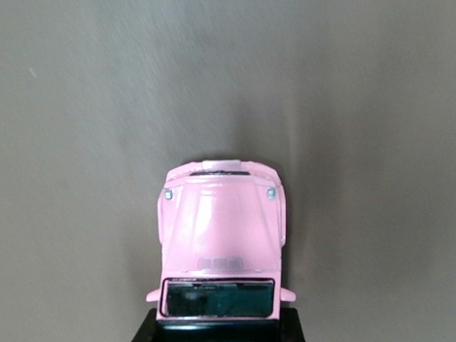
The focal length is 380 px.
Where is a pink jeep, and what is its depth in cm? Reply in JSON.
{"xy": [222, 209], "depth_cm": 13.9}
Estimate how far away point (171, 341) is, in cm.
12.8
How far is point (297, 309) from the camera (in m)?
0.172
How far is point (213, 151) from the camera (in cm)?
15.9
